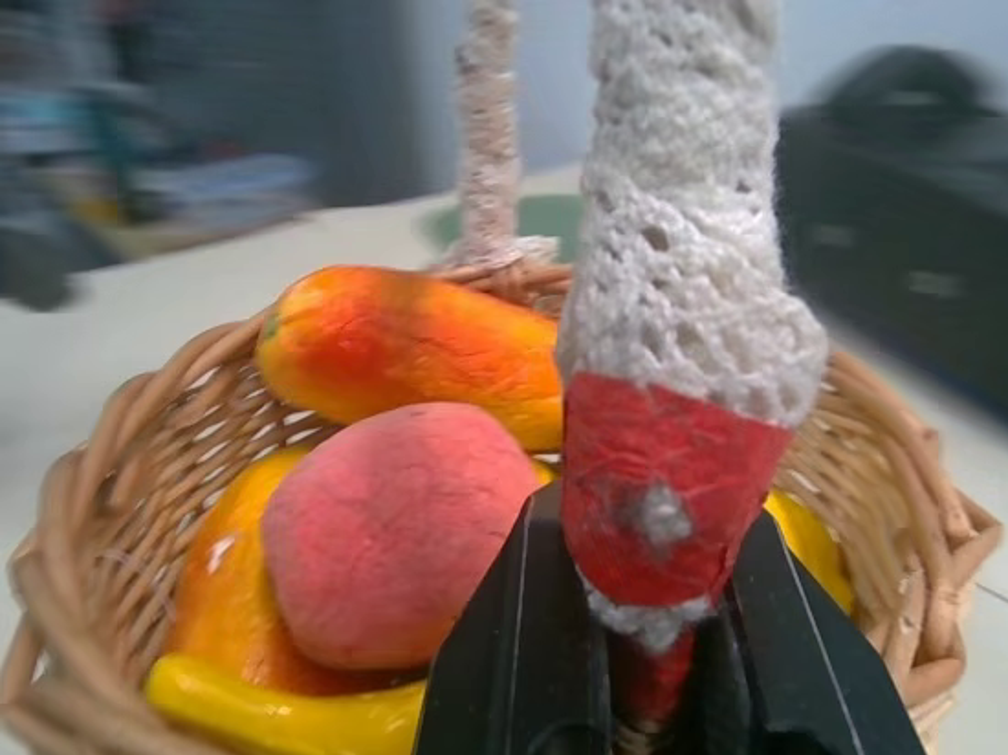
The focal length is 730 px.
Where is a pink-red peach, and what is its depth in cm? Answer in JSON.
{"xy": [385, 530], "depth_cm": 15.5}
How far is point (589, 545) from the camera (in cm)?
6.1
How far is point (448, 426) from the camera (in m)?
0.171
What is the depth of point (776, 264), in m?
0.060
